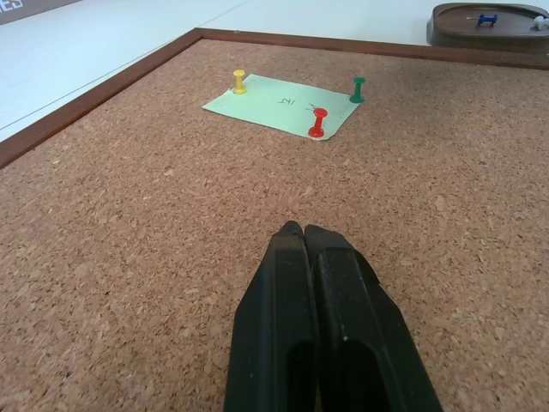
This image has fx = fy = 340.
measured distance the red pushpin at (x=317, y=122) to the point at (x=465, y=51) (millimetres) = 140
the yellow pushpin at (x=240, y=81) z-depth (millimetres) = 199
the green pushpin at (x=358, y=88) camera distance (millimetres) = 182
lens-to-green note at (x=282, y=105) distance (millimetres) = 186
depth to the point at (x=441, y=96) (millimetres) = 185
camera distance the point at (x=87, y=113) minus the point at (x=60, y=283) (millimetres) = 85
deeper object, the red pushpin at (x=317, y=122) vs the blue pin at (x=488, y=19) = blue pin
